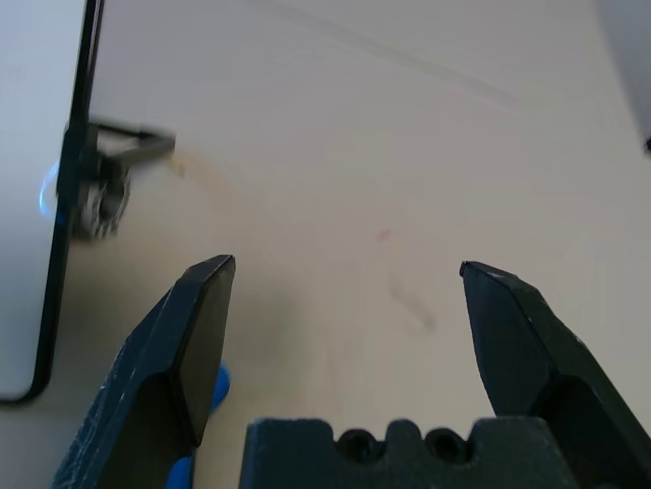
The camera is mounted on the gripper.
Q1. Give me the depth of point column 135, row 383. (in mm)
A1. 72 mm, roughly.

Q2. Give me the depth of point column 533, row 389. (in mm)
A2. 81 mm, roughly.

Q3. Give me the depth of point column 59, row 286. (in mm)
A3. 172 mm, roughly.

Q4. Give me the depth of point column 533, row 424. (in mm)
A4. 64 mm, roughly.

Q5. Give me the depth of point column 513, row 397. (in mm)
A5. 89 mm, roughly.

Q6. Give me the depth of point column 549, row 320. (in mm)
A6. 87 mm, roughly.

